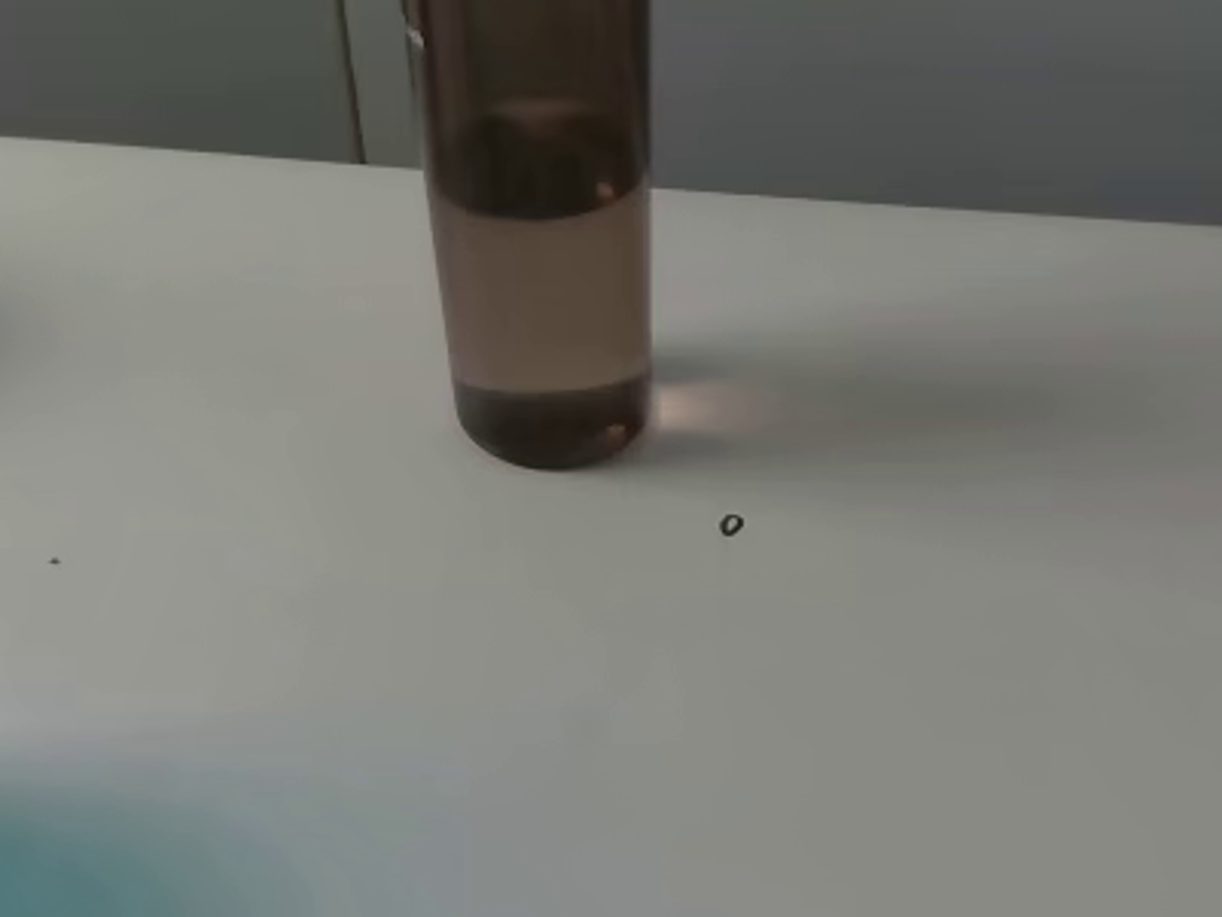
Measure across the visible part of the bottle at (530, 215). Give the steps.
True size ≈ 5.9 cm
Edges: (433, 216), (646, 215)
Apparent size = sqrt((646 - 433)^2 + (216 - 215)^2) = 213 px
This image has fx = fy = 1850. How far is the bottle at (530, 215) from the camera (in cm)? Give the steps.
Distance = focal length * true size / apparent size = 1850 * 5.9 / 213 = 51.2 cm
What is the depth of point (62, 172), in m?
0.676
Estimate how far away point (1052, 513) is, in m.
0.557
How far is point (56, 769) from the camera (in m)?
0.483
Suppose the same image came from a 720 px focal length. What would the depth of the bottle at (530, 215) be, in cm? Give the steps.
Distance = focal length * true size / apparent size = 720 * 5.9 / 213 = 19.9 cm
